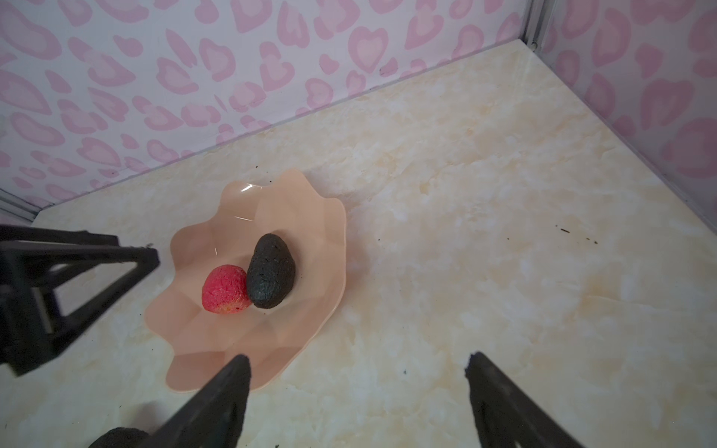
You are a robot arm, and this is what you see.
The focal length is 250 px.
Is your hand currently to the right of the red fruit at pixel x=226, y=288? Yes or no?
=> yes
To get to the peach-pink fruit bowl at pixel x=310, y=217, what vertical direction in the photo does the red fruit at pixel x=226, y=288 need to move in?
=> up
The peach-pink fruit bowl at pixel x=310, y=217 stays still: does the gripper need to go right to line up with it? Yes or no?
=> no
